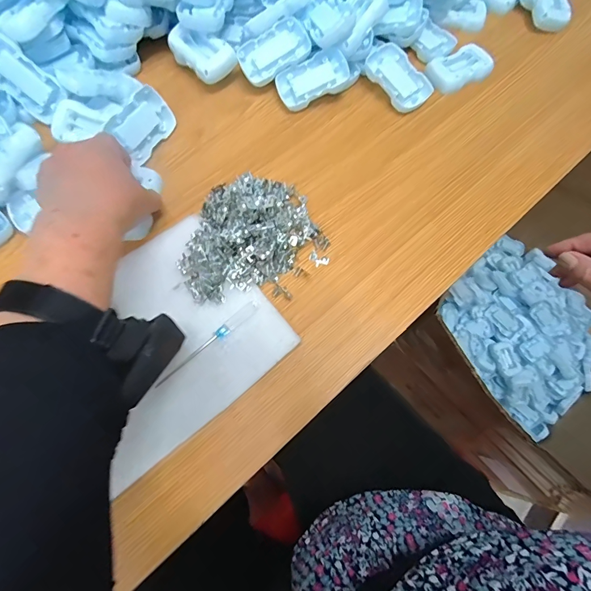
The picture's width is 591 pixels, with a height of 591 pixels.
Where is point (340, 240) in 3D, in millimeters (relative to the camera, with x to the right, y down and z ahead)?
(50, -60, 390)

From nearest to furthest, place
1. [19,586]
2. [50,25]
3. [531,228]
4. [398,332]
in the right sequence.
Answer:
[19,586], [398,332], [50,25], [531,228]

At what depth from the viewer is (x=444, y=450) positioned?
0.440 m

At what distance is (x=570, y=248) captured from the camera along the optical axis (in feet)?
1.151

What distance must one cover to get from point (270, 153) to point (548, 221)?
97.5 cm

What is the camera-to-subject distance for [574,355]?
1.011m

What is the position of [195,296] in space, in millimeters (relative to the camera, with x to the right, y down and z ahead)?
(-99, 1, 349)

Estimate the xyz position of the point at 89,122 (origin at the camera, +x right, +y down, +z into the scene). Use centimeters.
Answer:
(-24.7, -20.7, 42.4)

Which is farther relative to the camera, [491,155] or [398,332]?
[491,155]

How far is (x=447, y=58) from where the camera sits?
1.599 ft

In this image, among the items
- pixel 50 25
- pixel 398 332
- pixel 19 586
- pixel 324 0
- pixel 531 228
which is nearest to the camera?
pixel 19 586

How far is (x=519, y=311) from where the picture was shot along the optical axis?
99.7 centimetres

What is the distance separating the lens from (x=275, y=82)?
45.1 cm

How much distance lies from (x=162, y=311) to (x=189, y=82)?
0.324 m

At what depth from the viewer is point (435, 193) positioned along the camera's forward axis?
426 millimetres

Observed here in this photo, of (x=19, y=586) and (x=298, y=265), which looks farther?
(x=298, y=265)

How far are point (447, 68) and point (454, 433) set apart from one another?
76.1 centimetres

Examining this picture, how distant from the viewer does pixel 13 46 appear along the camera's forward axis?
393 mm

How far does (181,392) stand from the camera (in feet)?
1.056

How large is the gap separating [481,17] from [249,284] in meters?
0.527

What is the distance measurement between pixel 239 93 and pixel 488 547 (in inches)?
21.08

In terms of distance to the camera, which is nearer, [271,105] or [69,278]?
[69,278]

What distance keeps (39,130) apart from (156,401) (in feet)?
1.230
